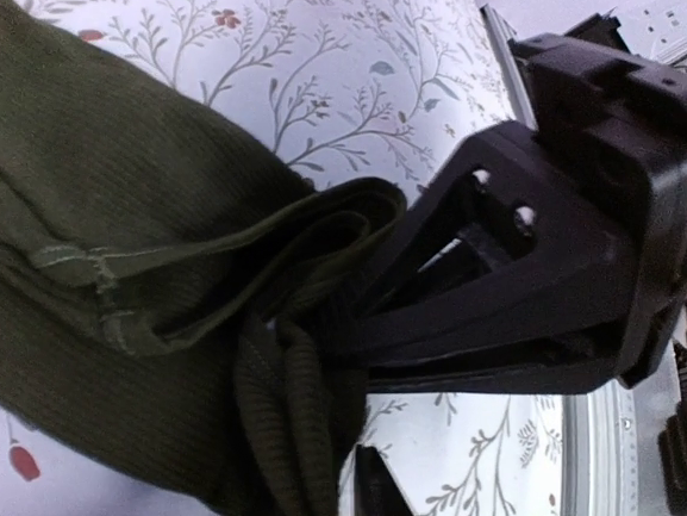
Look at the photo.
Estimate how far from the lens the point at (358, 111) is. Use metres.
0.178 meters

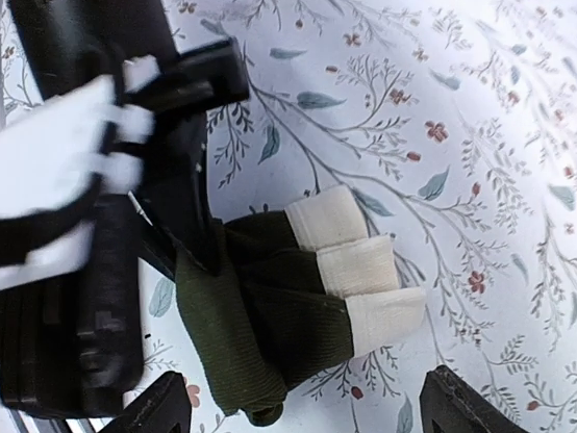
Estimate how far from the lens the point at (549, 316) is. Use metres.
0.194 meters

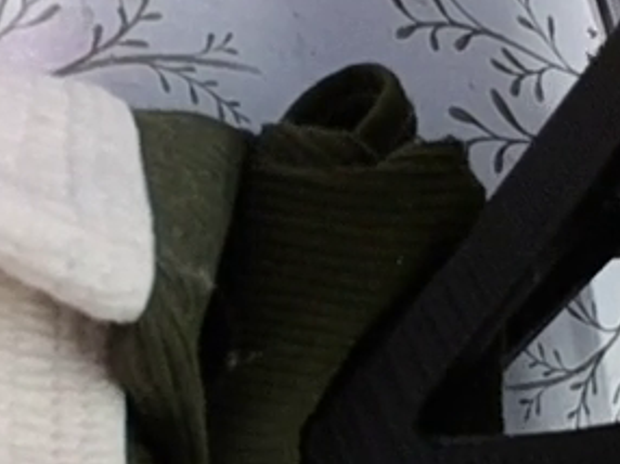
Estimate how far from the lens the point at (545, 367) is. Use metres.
0.146 meters

